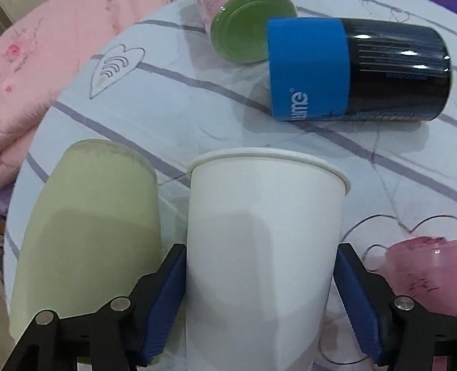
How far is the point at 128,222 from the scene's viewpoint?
0.378 ft

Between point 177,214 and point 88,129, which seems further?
point 88,129

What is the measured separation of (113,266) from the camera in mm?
101

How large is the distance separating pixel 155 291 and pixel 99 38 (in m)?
0.77

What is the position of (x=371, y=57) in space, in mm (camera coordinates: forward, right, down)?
(116, 71, -65)

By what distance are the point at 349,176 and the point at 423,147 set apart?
0.06 meters

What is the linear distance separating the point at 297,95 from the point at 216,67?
0.10 m

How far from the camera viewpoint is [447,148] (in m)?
0.14

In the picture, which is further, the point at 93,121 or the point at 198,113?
the point at 93,121

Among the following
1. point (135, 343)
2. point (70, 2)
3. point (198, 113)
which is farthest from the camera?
point (70, 2)

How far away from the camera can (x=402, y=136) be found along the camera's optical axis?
0.15m

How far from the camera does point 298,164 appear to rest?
0.09m

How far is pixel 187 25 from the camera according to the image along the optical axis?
0.779 feet

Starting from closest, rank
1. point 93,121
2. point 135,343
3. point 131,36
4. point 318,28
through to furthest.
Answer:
point 135,343 < point 318,28 < point 93,121 < point 131,36

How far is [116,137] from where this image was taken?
196mm

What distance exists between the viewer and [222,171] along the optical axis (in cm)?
9.6

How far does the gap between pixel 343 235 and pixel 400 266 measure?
0.05 meters

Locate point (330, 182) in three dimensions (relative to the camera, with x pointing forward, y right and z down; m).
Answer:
(0.095, 0.036, -0.001)

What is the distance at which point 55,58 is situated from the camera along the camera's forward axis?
0.60 metres

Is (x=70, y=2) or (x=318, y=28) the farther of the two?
(x=70, y=2)

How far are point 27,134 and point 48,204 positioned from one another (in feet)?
2.24

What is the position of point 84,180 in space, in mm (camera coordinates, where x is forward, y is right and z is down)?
(114, -65, -2)

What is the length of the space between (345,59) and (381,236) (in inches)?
3.73
